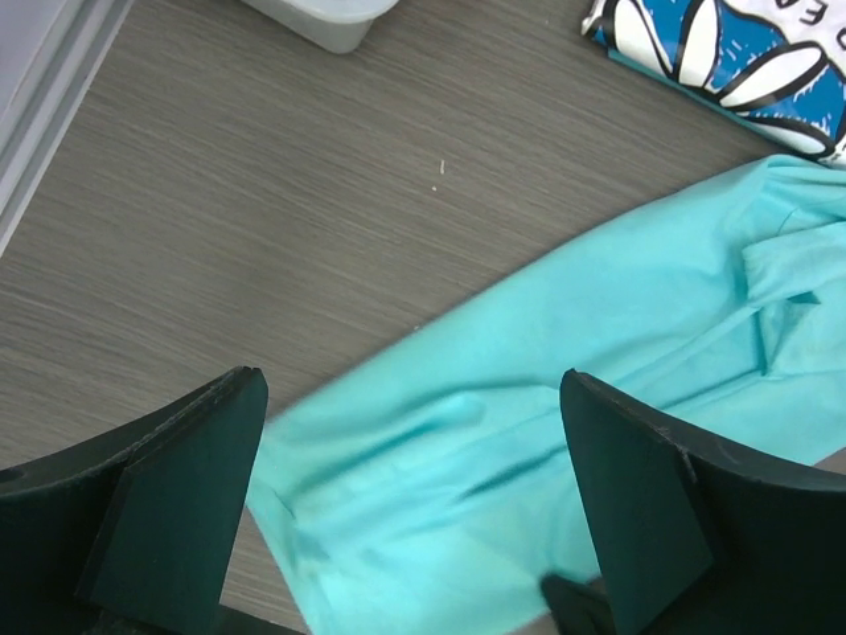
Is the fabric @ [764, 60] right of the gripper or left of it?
For the fabric @ [764, 60], it's right.
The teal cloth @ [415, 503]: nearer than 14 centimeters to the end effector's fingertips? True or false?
False
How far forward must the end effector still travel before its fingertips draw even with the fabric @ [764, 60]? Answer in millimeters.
Roughly 301 millimeters.
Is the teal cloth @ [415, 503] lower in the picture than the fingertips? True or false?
True.
